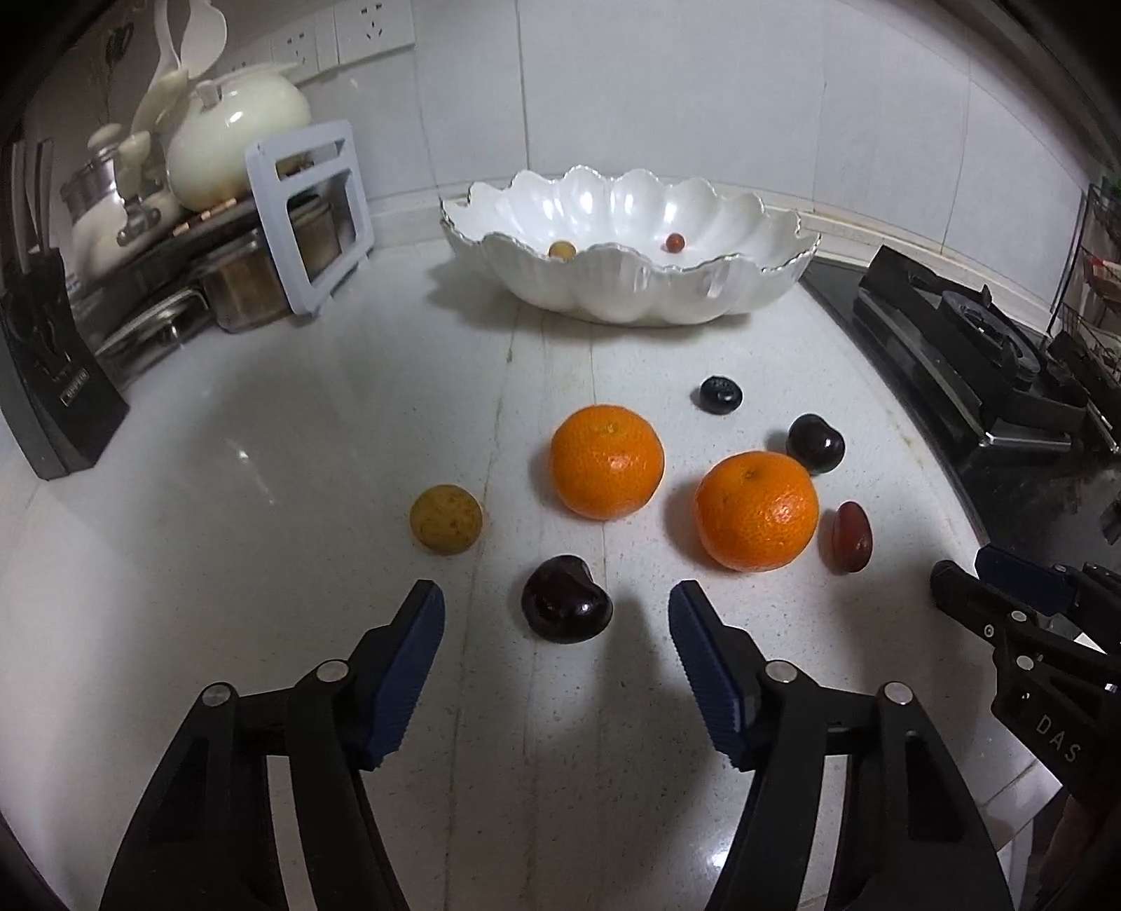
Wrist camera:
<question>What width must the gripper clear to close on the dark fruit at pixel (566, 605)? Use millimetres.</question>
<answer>approx. 24 mm</answer>
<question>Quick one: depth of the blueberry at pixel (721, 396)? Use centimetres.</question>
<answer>approx. 20.3 cm</answer>
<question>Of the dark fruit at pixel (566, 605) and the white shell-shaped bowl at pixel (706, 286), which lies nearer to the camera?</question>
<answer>the dark fruit</answer>
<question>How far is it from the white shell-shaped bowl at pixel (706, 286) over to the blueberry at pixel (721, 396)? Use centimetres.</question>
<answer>approx. 5.9 cm</answer>
